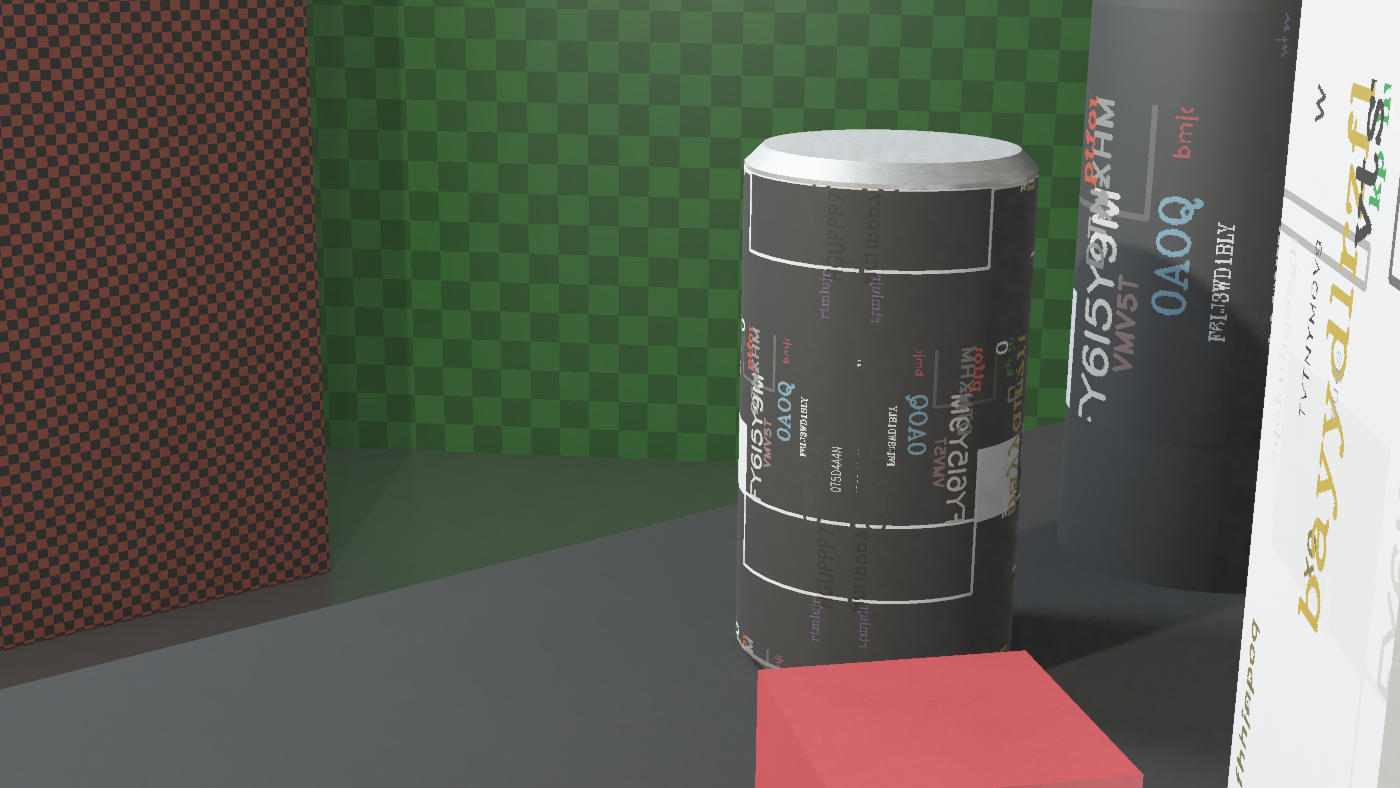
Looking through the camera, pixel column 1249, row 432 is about 0.47 metres away.
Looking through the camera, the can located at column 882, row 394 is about 0.40 metres away.
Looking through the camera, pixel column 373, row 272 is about 3.69 metres away.
